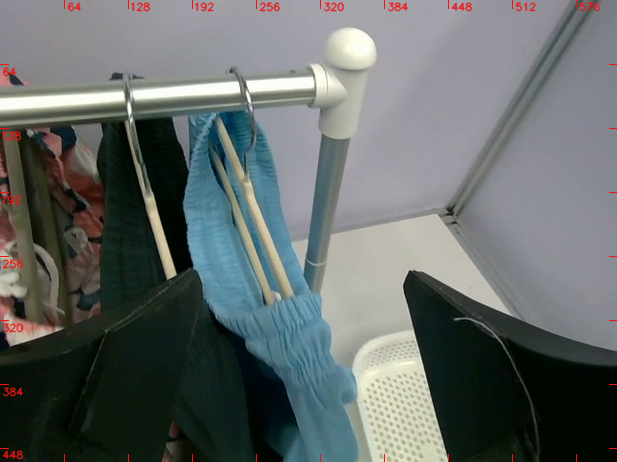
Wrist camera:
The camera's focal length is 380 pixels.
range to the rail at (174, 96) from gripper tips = 12 centimeters
